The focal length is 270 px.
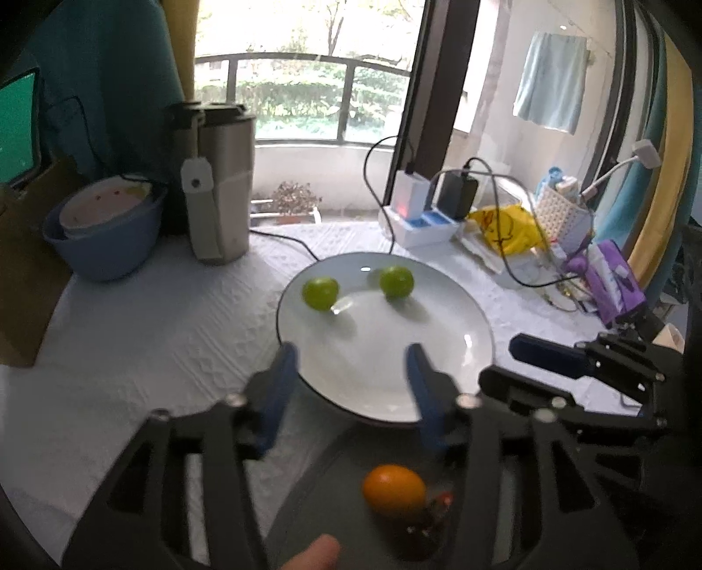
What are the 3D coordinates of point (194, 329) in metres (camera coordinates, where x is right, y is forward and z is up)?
(-0.131, 0.199, -0.039)

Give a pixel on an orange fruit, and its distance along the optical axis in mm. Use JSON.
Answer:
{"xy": [393, 489], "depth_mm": 108}

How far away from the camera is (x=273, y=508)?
0.11m

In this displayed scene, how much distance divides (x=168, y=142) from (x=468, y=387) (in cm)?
32.5

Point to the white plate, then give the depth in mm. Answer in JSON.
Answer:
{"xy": [460, 372], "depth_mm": 191}

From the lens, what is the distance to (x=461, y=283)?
301mm

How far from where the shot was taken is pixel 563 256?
0.34m

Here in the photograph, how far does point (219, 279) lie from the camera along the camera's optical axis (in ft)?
0.81

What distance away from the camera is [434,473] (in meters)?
0.14

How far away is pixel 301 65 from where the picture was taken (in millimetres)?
1253

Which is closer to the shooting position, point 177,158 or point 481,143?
point 177,158

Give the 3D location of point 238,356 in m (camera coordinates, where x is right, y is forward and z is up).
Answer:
(-0.085, 0.190, -0.057)

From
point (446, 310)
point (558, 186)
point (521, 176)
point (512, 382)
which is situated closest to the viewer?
point (512, 382)

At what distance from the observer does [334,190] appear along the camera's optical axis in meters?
1.76

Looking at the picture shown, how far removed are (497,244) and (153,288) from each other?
0.42 metres

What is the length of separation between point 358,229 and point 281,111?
1566mm

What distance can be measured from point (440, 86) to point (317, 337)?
1.318ft

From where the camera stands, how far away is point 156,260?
0.25 meters
